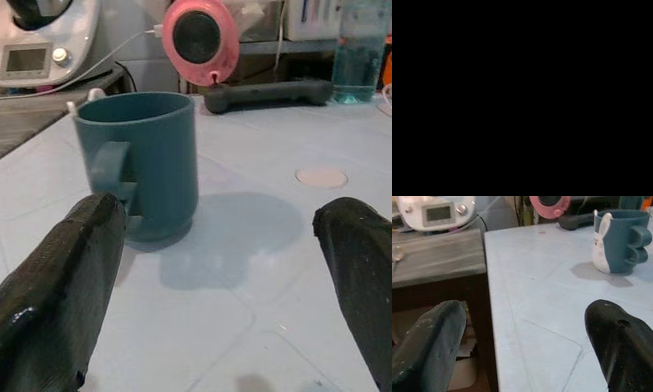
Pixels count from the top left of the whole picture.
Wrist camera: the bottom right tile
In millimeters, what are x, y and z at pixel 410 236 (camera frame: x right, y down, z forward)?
(-425, -216, 782)

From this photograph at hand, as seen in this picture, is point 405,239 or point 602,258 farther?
point 405,239

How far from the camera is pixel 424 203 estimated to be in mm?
769

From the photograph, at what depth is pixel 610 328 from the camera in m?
0.080

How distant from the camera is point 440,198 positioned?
30.47 inches

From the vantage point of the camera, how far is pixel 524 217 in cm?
96.9

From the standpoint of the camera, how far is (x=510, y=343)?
0.793ft

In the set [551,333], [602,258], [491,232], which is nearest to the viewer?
[551,333]

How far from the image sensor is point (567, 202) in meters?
0.726

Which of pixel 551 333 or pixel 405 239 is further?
pixel 405 239

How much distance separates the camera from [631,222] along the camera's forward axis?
31.2 centimetres

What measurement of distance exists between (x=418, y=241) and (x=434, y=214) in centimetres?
13.2

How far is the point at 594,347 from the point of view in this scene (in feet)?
0.311

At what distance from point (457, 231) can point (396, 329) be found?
1.746 feet

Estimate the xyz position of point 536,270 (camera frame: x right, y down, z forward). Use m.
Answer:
(0.027, -0.047, 0.419)

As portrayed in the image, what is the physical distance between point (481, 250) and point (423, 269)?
154 millimetres

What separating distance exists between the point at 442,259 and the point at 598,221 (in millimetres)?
367
